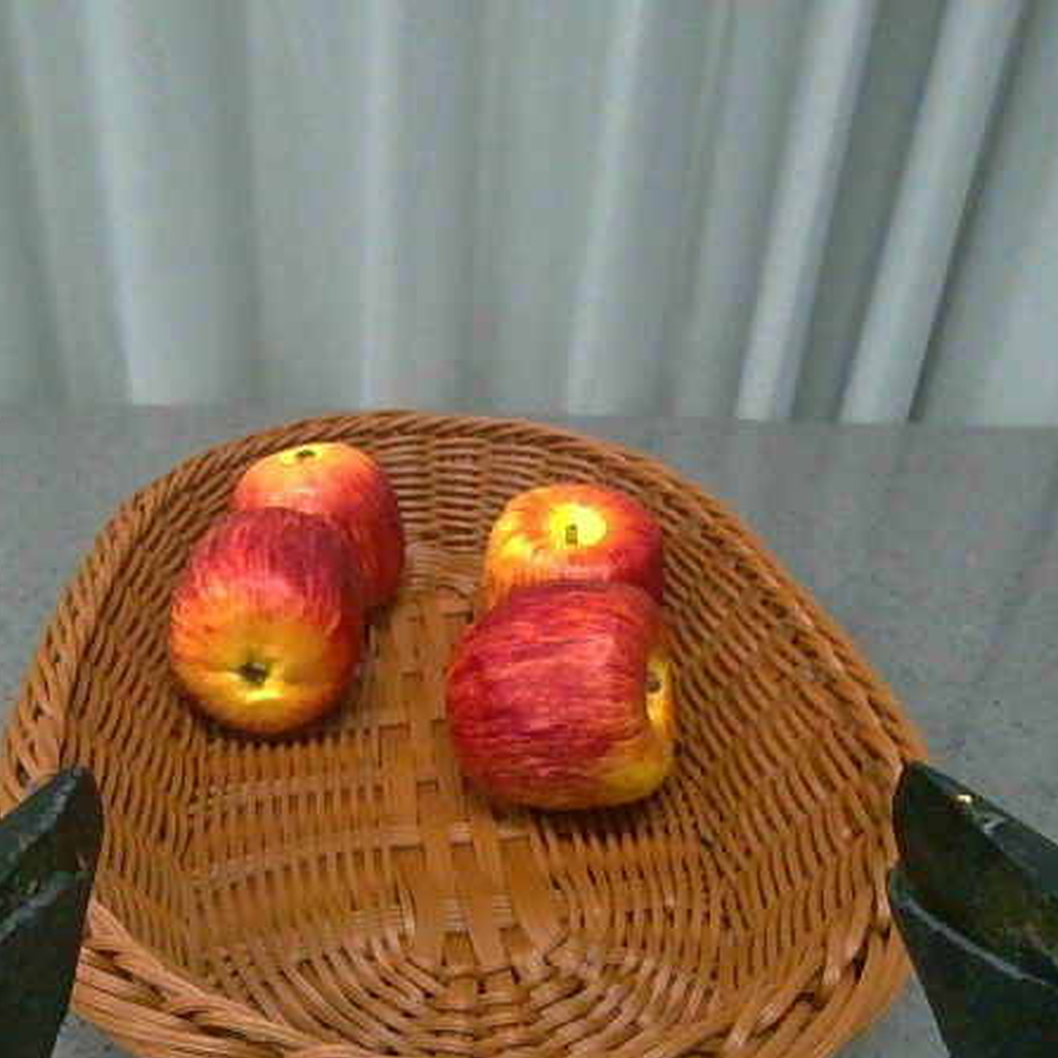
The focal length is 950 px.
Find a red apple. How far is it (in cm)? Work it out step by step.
Location: (337, 484)
Endpoints: (268, 456), (404, 559)
Size in pixels = sqrt((404 - 268)**2 + (559 - 456)**2) = 171 px
Real size ~ 6.7 cm
Depth = focal length * real size / size in pixels = 950 * 6.7 / 171 = 37.2 cm
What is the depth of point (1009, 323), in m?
0.615
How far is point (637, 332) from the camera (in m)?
0.632
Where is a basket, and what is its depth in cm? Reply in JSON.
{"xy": [337, 940], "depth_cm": 25.0}
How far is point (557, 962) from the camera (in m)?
0.246
